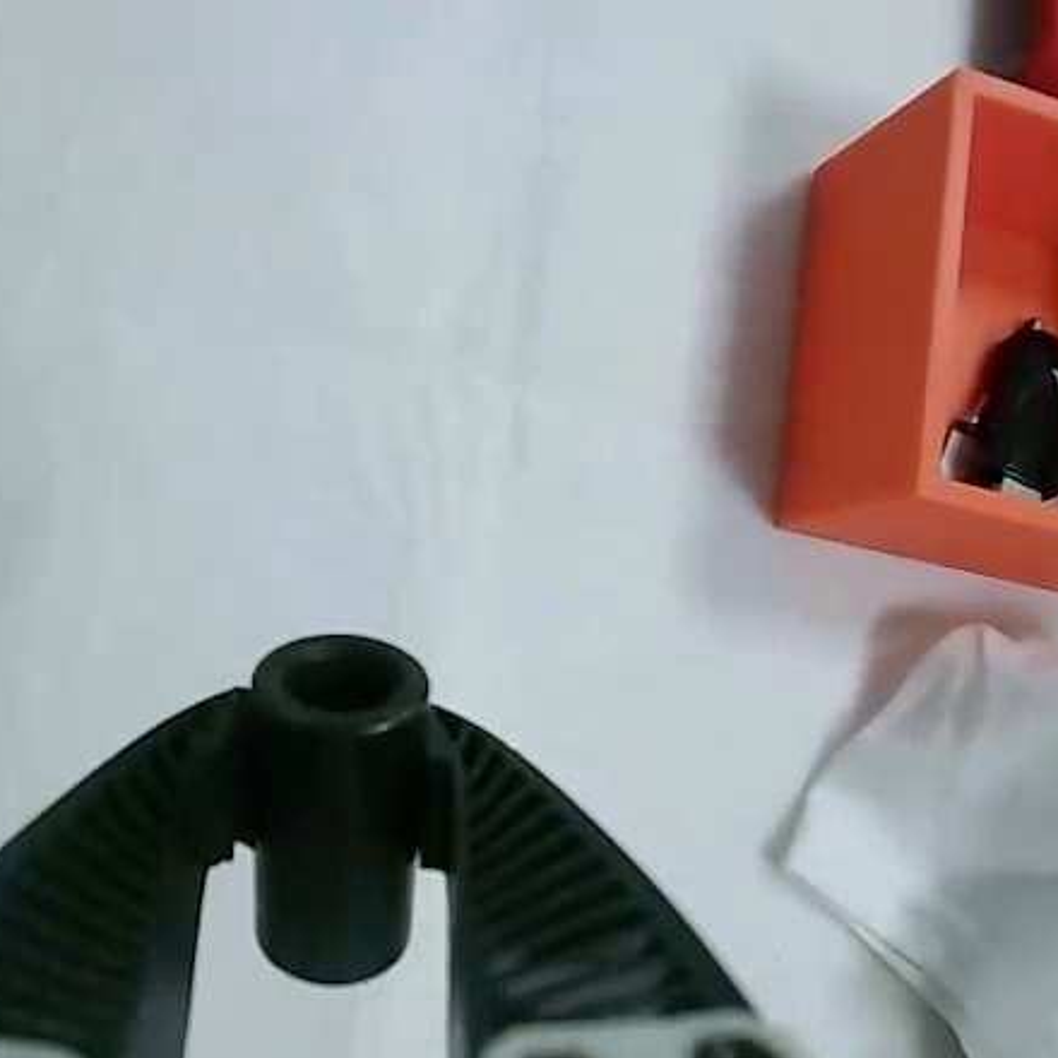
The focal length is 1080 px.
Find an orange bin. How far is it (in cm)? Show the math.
Position in the image: (926, 313)
Opposite edges: (942, 565), (998, 81)
Span in pixels = √((998 - 942)² + (565 - 81)²) = 487 px
Actual span ≈ 11.3 cm
Depth = focal length · actual span / span in pixels = 1080 · 11.3 / 487 = 25.1 cm
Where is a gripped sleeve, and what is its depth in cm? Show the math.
Position in the image: (340, 830)
Opposite edges: (336, 636), (336, 984)
Span in pixels = 984 - 636 = 348 px
Actual span ≈ 4.3 cm
Depth = focal length · actual span / span in pixels = 1080 · 4.3 / 348 = 13.3 cm
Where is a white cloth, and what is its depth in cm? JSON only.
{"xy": [975, 794], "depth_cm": 26.1}
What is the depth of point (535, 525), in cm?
25.8
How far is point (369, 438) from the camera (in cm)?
25.1
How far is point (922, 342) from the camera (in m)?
0.24
